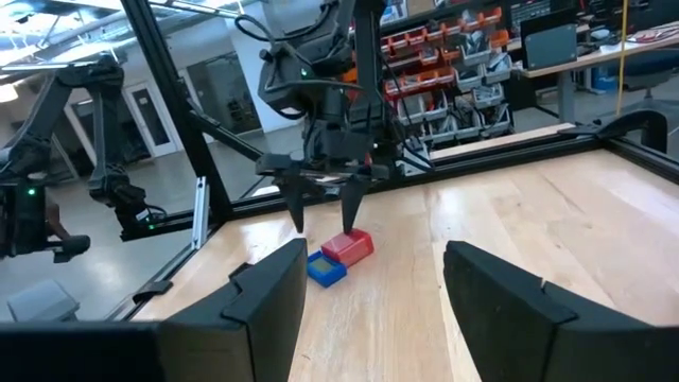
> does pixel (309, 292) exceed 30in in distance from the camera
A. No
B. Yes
A. No
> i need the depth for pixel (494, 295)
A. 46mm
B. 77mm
B. 77mm
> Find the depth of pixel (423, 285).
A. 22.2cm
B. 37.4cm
B. 37.4cm
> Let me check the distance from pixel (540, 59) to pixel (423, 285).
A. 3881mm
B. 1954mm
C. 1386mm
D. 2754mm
B. 1954mm
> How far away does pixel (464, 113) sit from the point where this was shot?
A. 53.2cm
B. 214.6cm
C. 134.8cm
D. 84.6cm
B. 214.6cm
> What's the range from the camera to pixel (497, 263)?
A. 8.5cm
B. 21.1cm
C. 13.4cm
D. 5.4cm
A. 8.5cm
